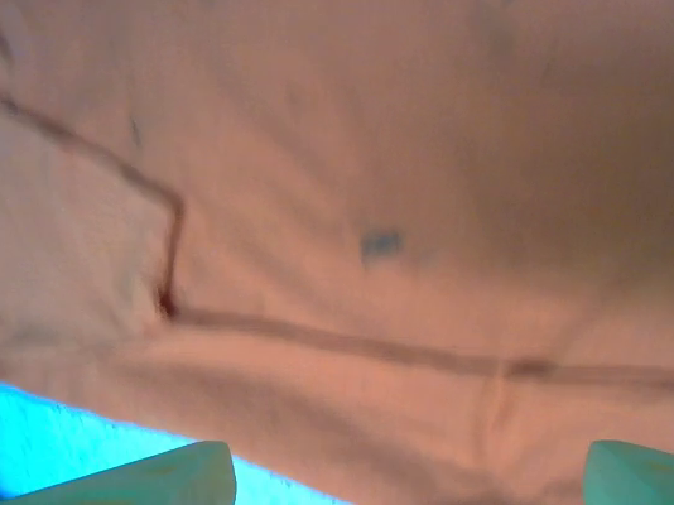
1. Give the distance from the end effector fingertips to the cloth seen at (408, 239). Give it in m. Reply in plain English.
0.131 m from the fingertips.
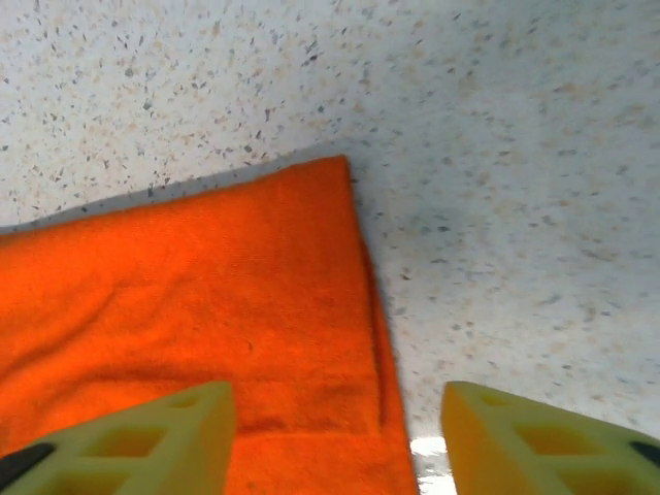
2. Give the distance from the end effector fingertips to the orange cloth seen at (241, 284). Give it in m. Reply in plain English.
0.081 m from the fingertips.
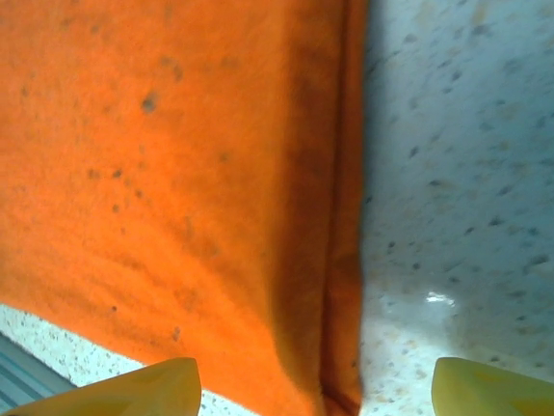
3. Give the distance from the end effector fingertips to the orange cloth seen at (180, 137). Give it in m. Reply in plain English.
0.081 m from the fingertips.
